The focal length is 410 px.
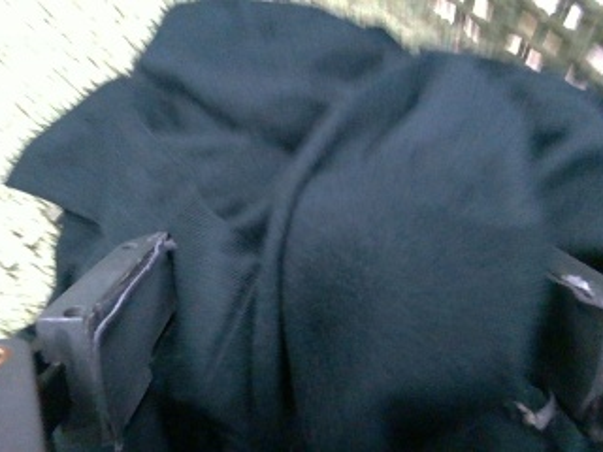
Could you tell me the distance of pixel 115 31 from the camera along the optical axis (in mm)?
177

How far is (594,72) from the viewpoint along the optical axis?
16.3 cm

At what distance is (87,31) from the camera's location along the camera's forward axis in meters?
0.176

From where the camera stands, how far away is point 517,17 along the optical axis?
0.171 meters

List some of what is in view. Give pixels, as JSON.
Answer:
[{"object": "bunched dark garment", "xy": [389, 245]}]

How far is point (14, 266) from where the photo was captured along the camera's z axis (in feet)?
0.513

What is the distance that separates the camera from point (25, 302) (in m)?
0.153

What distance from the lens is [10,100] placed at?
0.169 m
